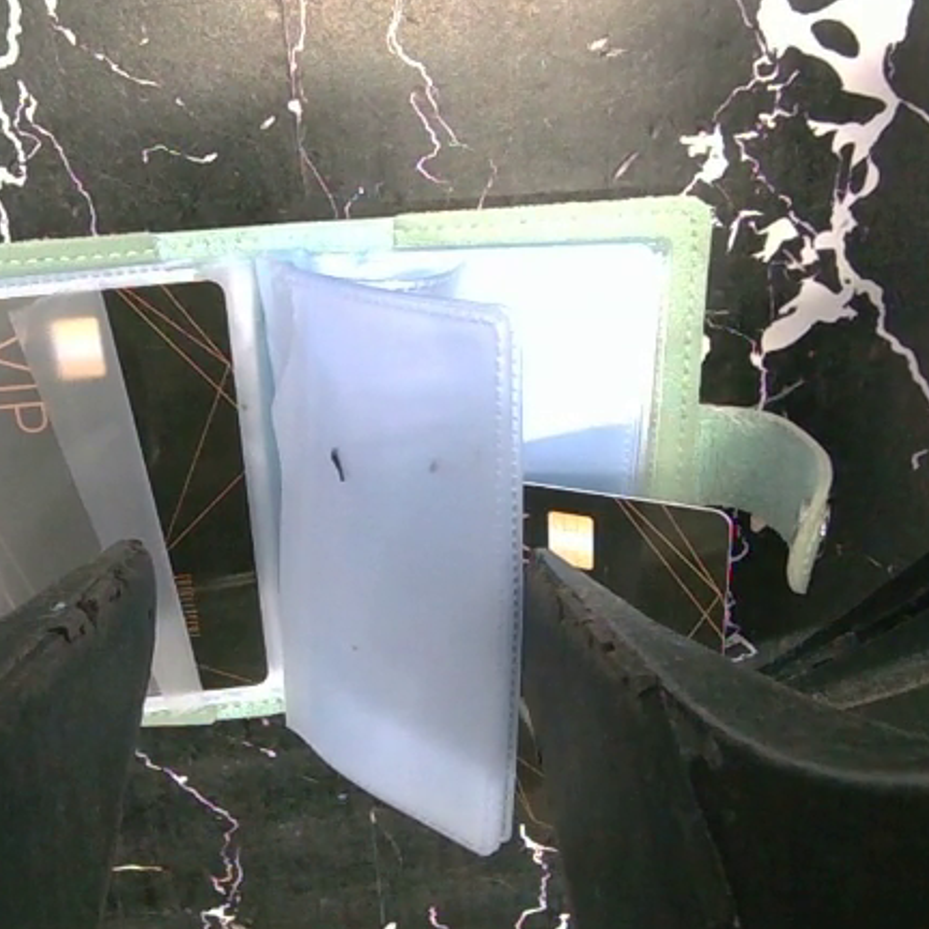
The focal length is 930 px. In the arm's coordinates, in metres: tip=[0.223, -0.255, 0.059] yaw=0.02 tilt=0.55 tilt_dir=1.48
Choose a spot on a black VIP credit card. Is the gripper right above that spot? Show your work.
Black VIP credit card: pixel (170, 323)
Where the gripper would land: (328, 535)
Gap right in the image ≈ -0.027 m
Gap up in the image ≈ 0.033 m
Image right, in the arm's axes = (cos(yaw), sin(yaw)) = (cos(0.02), sin(0.02)) = (1.000, 0.020)
Image up, in the arm's axes = (-sin(yaw), cos(yaw)) = (-0.020, 1.000)
Move = gap right × image right + gap up × image up = -0.027 × (1.000, 0.020) + 0.033 × (-0.020, 1.000) = (-0.028, 0.032) m
Goal = tip + move = (0.223, -0.255) + (-0.028, 0.032) = (0.195, -0.223) m
Distance to move = √((-0.028)² + 0.032²) = 0.043 m
Lined up (within 0.02 m)? 0.043 ≥ 0.02, so no
